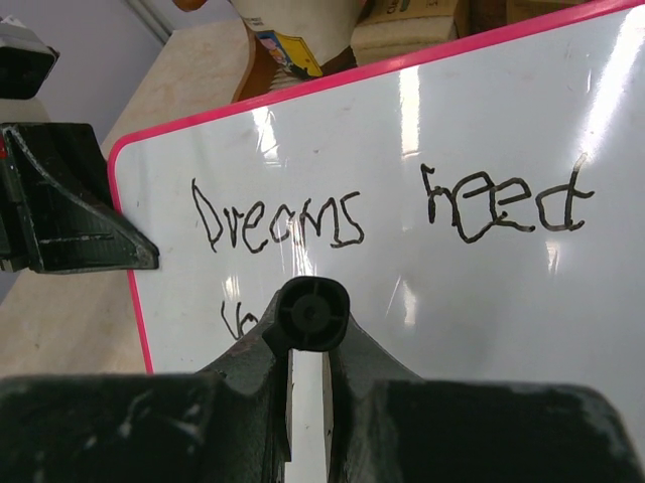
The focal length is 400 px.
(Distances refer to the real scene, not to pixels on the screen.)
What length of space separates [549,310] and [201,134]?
0.671ft

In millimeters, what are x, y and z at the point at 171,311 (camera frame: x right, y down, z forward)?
(-103, 46, 270)

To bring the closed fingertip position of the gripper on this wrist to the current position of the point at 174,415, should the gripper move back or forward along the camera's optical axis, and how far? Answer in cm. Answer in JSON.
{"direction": "back", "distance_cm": 11.6}

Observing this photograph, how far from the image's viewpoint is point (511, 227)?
0.552ft

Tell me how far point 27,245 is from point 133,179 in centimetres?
8.4

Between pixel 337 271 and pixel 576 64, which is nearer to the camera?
pixel 576 64

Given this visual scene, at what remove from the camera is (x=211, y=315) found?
25.3 cm

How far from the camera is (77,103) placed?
2.208ft

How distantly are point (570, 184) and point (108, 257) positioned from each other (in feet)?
0.899

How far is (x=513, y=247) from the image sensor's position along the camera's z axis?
0.169 metres

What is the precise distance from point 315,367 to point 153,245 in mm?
137

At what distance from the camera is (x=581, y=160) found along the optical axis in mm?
154

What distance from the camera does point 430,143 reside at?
0.584 feet

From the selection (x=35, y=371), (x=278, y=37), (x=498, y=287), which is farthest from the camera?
(x=35, y=371)

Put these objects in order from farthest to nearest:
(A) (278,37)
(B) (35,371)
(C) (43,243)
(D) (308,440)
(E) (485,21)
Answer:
1. (B) (35,371)
2. (A) (278,37)
3. (E) (485,21)
4. (C) (43,243)
5. (D) (308,440)

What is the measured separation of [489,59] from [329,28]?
0.300 meters

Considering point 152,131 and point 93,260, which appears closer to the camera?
point 152,131

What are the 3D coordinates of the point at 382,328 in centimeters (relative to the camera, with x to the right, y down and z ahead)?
(3.1, 4.3, 20.2)

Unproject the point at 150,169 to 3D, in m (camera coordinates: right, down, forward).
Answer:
(-0.113, -0.049, 0.257)

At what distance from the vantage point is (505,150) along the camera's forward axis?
0.165 metres

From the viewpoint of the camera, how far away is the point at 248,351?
0.294 feet

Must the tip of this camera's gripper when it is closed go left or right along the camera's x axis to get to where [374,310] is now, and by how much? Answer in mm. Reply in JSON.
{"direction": "right", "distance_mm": 30}

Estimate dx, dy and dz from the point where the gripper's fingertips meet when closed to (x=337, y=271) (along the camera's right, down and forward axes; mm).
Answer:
(11, -6, 59)

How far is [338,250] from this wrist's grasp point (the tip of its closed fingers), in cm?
6.1

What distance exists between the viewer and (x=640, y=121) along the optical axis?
144mm

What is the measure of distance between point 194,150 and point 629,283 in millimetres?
228

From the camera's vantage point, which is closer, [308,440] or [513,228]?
[513,228]
